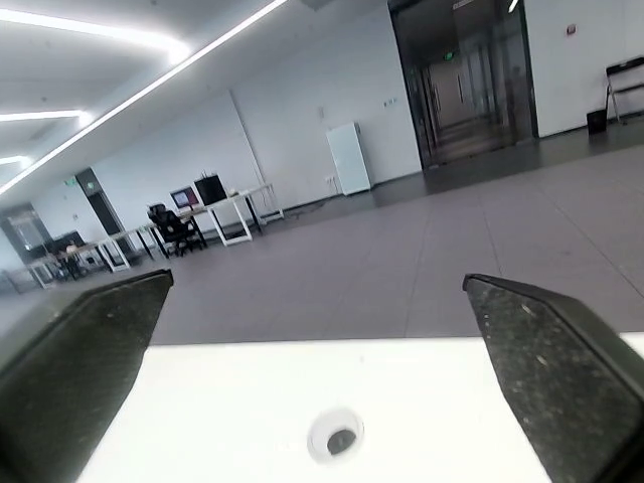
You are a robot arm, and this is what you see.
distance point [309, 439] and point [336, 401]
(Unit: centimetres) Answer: 4.7
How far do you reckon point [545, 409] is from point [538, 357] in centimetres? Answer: 1.0
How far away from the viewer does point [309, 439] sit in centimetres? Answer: 30.0
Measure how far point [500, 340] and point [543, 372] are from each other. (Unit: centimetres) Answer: 1.5
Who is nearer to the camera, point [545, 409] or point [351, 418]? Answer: point [545, 409]
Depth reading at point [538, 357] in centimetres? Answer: 6.5
